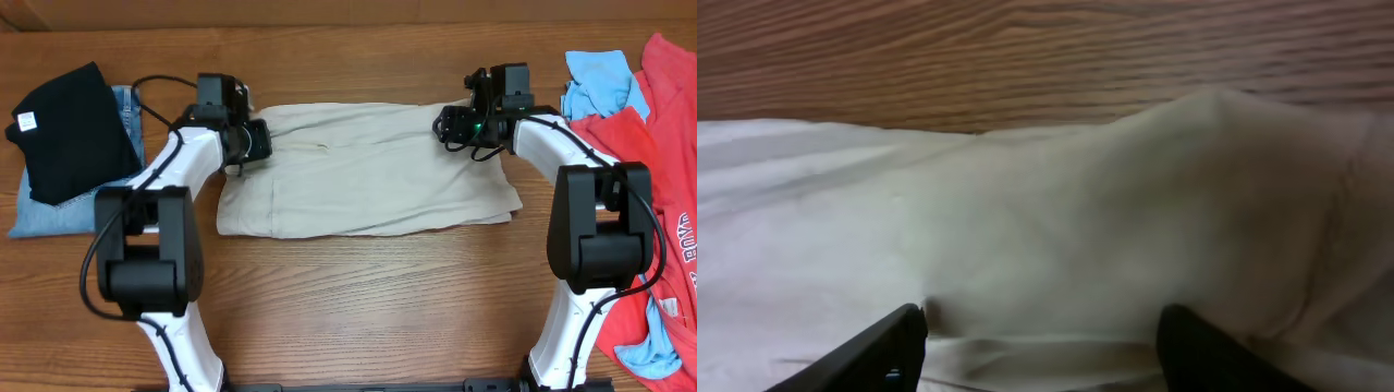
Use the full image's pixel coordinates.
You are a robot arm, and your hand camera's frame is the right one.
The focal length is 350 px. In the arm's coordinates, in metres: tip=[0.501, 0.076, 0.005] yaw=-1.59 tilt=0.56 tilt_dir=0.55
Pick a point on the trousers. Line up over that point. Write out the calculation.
Trousers: at (1057, 228)
Where the gripper would land: (1057, 309)
Error right in the image: about 0.001 m
Error up in the image: about 0.025 m
Image right, in the arm's axes = (cos(yaw), sin(yaw)) = (cos(-1.59), sin(-1.59)) = (-0.019, -1.000)
Image up, in the arm's axes = (-sin(yaw), cos(yaw)) = (1.000, -0.019)
Move = error right * image right + error up * image up = 0.001 * (-0.019, -1.000) + 0.025 * (1.000, -0.019) = (0.025, -0.001) m
New position = tip + move = (0.501, 0.076) + (0.025, -0.001) = (0.526, 0.075) m
Length of the move = sqrt(0.025^2 + (-0.001)^2) = 0.025 m
Lined up before the move (within 0.02 m)? 0.025 >= 0.02, so no
